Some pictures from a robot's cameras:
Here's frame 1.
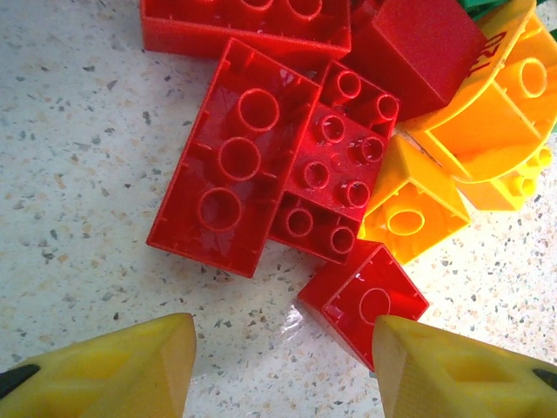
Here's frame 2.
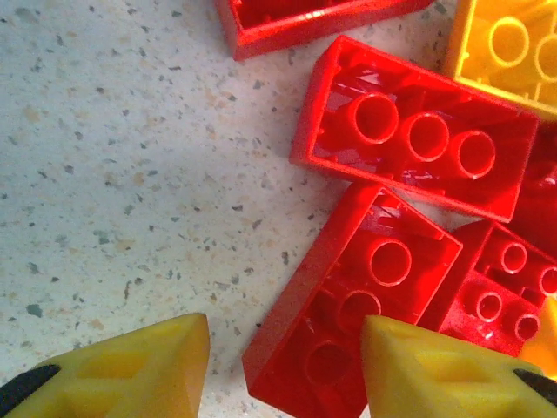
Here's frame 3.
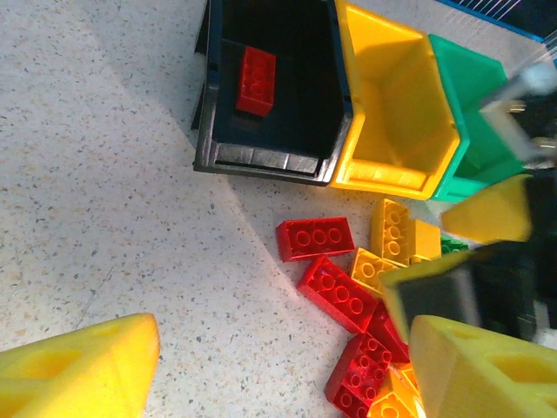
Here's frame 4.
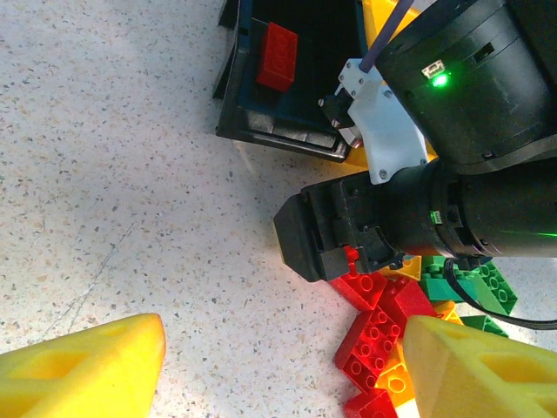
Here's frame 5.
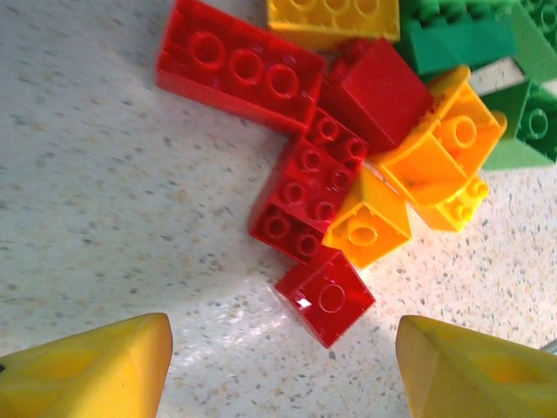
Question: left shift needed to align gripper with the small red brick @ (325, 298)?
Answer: Nope

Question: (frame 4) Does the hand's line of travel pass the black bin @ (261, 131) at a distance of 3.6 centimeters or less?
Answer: Yep

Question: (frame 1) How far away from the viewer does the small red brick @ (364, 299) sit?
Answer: About 11.3 centimeters

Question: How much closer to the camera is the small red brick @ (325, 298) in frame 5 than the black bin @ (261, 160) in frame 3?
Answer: 13.1 centimeters

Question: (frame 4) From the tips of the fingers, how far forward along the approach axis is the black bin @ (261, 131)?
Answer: About 20.8 centimeters

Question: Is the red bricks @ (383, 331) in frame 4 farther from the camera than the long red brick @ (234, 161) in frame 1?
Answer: Yep

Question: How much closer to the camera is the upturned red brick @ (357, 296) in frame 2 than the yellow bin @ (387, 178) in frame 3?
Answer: 23.4 centimeters

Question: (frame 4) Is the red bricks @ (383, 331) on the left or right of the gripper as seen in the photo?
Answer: Right

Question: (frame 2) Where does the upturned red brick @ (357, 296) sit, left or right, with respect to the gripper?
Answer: Right

